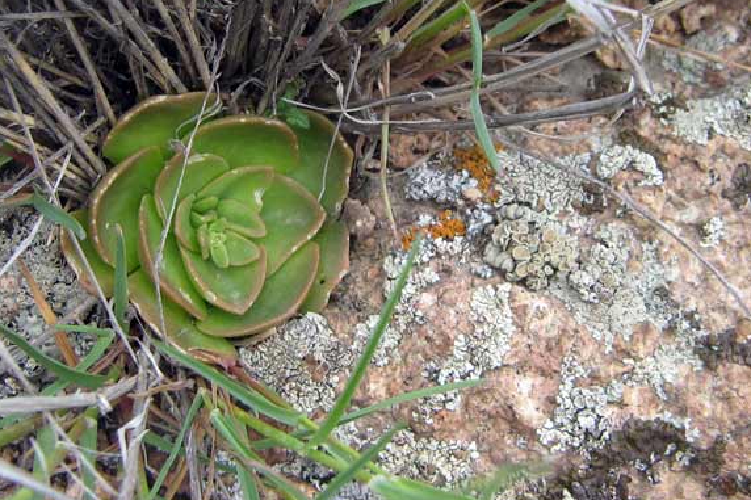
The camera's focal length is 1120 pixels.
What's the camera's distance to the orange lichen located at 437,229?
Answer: Close to 32.8 centimetres.
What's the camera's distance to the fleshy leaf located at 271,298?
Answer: Close to 32.6 centimetres.
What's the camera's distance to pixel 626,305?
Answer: Close to 31.3 centimetres.
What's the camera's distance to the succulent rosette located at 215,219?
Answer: Close to 32.3 centimetres.
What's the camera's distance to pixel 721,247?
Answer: Close to 32.0 centimetres.
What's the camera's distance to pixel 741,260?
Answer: Close to 31.8 centimetres.
